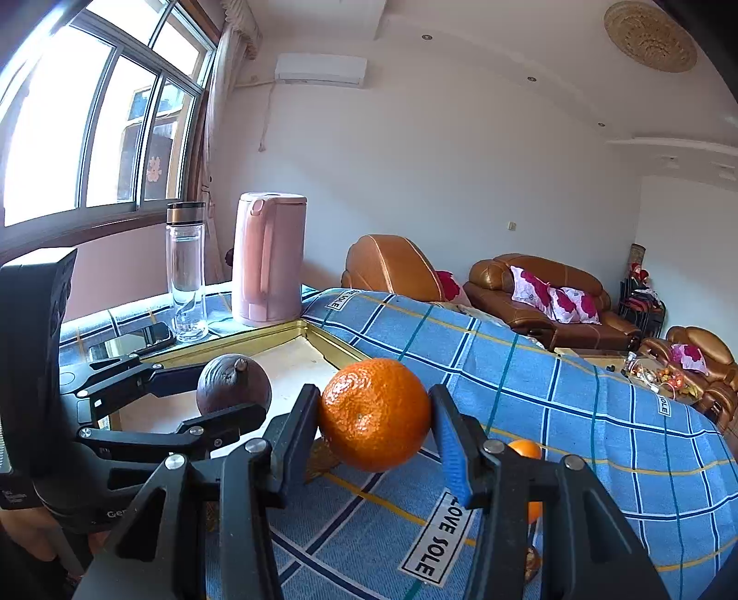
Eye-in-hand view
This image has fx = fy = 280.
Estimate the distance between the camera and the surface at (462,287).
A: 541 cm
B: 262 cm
B: 262 cm
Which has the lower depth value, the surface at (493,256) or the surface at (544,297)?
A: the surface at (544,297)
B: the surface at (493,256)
A: the surface at (544,297)
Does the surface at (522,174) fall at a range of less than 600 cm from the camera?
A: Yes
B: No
A: Yes
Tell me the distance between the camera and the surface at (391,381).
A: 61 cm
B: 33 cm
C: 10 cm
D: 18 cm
C: 10 cm
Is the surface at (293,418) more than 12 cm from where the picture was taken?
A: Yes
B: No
B: No
